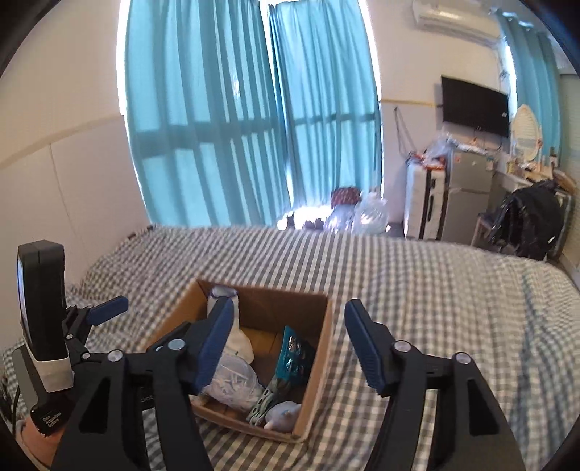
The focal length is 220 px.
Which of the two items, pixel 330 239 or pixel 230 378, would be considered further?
pixel 330 239

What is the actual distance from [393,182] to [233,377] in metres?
2.095

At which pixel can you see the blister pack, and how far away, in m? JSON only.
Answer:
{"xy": [294, 355], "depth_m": 0.260}

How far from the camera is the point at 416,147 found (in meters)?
1.622

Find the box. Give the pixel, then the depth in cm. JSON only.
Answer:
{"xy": [319, 359], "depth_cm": 21.7}

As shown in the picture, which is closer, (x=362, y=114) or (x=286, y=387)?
(x=286, y=387)

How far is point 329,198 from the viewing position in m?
2.310

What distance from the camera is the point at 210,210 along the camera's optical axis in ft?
4.000

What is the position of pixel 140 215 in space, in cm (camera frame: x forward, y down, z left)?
(75.2, -11.4, 59.9)

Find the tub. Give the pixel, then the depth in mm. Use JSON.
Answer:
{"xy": [232, 384], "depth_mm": 209}

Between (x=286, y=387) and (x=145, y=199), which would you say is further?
(x=145, y=199)

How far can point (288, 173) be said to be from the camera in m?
2.228

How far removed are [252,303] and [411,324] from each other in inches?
10.07

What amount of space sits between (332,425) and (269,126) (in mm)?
2003

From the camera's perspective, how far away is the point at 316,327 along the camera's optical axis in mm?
316

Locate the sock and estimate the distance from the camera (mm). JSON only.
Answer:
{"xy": [236, 341], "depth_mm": 293}

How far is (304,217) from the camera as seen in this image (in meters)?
2.333

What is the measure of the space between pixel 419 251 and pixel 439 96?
1844 mm

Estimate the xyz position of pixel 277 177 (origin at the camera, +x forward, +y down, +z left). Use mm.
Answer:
(1993, -602, 112)

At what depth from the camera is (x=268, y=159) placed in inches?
70.84

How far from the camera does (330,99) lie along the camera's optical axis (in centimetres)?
178.6

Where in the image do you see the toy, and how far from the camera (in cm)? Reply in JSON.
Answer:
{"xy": [281, 417], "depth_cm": 19.2}
